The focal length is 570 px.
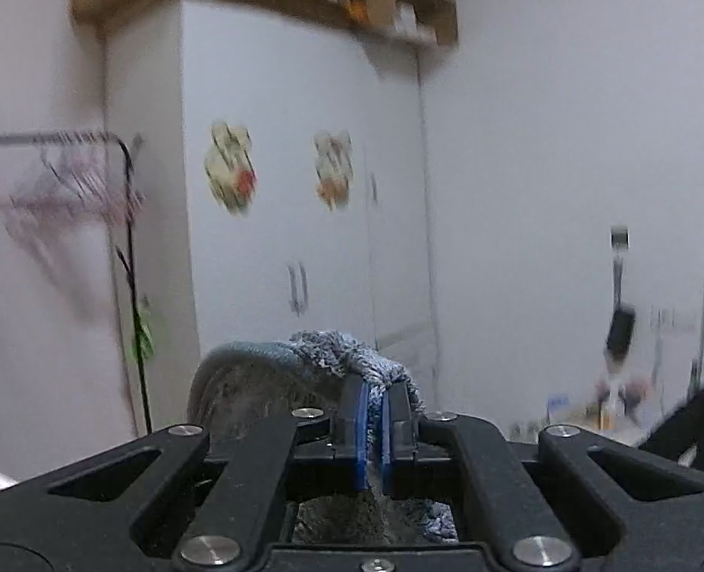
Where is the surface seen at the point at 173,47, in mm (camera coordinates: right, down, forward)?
(-502, -651, 1405)

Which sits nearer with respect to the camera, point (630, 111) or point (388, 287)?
point (630, 111)

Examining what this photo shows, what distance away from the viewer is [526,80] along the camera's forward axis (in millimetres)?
1929

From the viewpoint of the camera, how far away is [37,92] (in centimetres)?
153.4

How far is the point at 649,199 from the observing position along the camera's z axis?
5.640 ft

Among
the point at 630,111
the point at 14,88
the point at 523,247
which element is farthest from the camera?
the point at 523,247

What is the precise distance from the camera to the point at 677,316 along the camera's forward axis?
1708 mm

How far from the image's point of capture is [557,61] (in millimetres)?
1833

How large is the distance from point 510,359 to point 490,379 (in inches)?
5.15

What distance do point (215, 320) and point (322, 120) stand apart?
75.0 cm

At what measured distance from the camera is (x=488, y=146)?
82.32 inches

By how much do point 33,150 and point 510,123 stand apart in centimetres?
167.2

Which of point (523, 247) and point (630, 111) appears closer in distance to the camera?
point (630, 111)

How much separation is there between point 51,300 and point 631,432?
196.0 centimetres

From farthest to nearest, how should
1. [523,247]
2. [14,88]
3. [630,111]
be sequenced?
1. [523,247]
2. [630,111]
3. [14,88]

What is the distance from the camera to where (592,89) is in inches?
69.65

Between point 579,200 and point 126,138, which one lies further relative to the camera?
point 579,200

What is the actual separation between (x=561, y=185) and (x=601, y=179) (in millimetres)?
160

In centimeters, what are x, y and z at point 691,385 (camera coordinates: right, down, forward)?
(115.6, 36.3, 166.2)

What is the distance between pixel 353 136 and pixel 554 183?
75.1cm

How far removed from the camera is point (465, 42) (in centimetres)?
205.4

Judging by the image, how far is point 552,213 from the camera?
197.5 cm

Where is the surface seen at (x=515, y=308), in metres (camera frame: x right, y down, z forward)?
(0.639, 0.092, 2.147)
